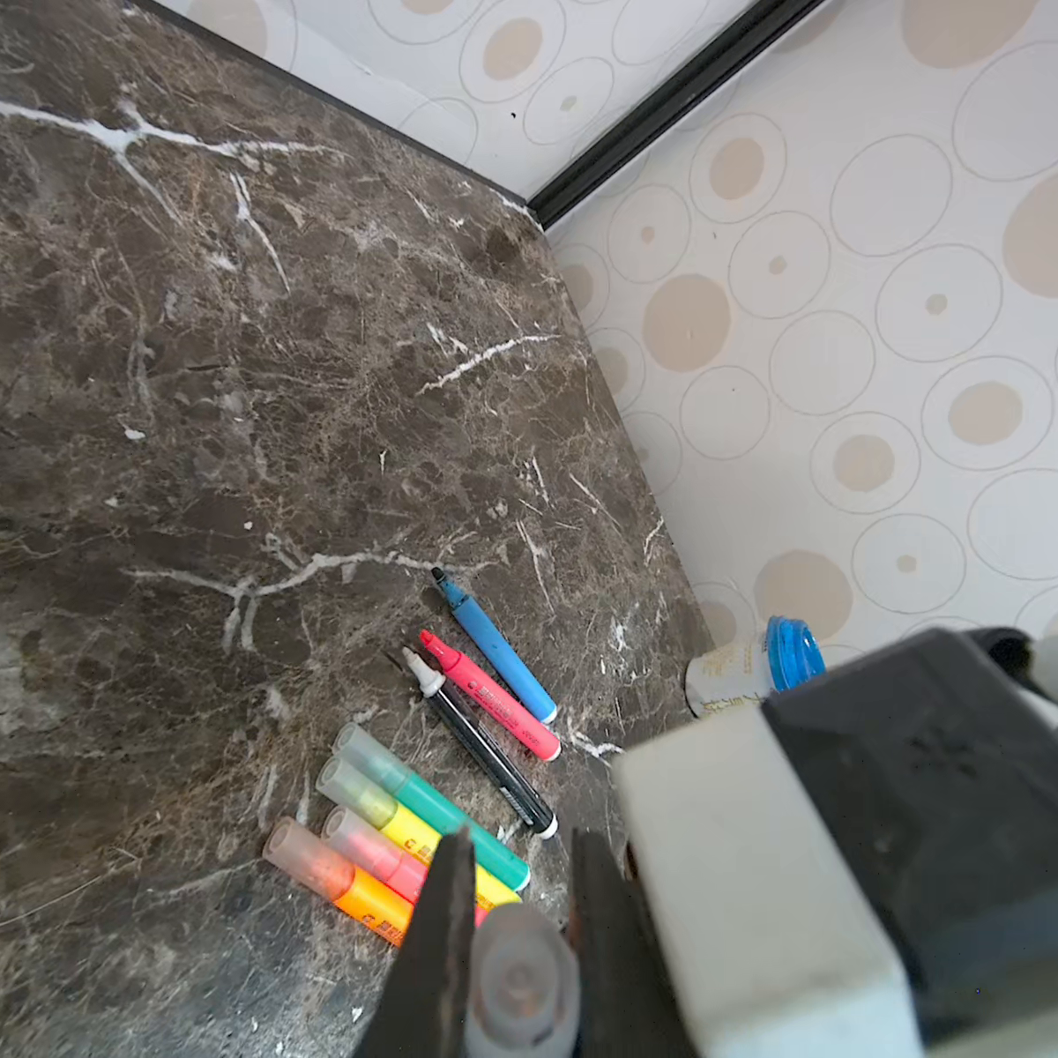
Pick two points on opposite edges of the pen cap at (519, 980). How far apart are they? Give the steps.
Actual size: about 1.2 cm
Endpoints: (470, 980), (579, 980)
Size in pixels = 579 - 470 = 109 px
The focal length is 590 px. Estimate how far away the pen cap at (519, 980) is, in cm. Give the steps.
Depth = focal length * actual size / size in pixels = 590 * 1.2 / 109 = 6.5 cm
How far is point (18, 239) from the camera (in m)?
0.24
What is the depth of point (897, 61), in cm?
57.2
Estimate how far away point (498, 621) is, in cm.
39.3
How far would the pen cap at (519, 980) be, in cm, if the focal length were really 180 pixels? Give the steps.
Depth = focal length * actual size / size in pixels = 180 * 1.2 / 109 = 2.0 cm
